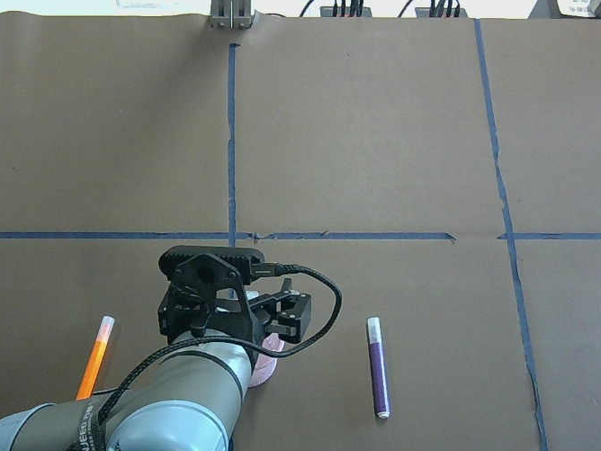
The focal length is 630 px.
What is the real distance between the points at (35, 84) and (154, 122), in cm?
20.2
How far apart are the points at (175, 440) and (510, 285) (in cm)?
63.9
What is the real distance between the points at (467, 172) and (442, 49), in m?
0.233
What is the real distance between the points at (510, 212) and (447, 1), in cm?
47.3
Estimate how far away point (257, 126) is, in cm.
96.5
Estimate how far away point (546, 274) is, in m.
0.883
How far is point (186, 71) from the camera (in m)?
1.002
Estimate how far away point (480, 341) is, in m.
0.847
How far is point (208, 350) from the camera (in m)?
0.490
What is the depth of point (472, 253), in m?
0.893
